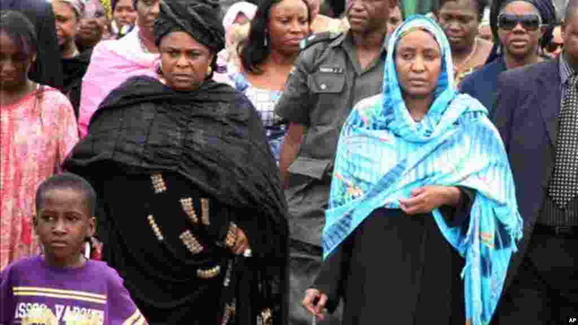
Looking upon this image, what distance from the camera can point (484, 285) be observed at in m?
11.8

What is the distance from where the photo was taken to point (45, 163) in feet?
42.0

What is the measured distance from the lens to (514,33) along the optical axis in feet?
48.2

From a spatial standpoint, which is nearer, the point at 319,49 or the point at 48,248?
the point at 48,248

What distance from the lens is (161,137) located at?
1225 cm

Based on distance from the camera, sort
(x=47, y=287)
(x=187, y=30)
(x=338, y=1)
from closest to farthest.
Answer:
(x=47, y=287), (x=187, y=30), (x=338, y=1)

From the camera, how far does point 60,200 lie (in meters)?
10.7

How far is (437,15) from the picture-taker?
17.2m

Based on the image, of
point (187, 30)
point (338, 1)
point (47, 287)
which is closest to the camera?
point (47, 287)

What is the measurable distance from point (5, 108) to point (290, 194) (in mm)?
2153

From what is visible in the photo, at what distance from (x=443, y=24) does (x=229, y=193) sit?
13.4 feet

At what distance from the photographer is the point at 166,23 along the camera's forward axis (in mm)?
12443

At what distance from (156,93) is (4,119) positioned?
92cm

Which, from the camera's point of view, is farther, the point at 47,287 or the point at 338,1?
the point at 338,1

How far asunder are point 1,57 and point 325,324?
2603mm

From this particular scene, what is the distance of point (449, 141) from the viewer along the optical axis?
11828mm

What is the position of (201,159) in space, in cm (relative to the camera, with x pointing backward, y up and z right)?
(-1221, 1, -44)

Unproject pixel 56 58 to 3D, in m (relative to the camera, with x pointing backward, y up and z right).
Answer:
(-14.47, 0.62, -1.38)

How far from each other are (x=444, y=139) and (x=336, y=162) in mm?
632

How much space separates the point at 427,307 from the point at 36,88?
2624 millimetres

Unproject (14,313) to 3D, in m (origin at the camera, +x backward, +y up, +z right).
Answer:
(-10.41, -0.64, -1.17)

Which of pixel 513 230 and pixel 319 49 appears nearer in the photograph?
pixel 513 230

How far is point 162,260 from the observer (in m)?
12.3
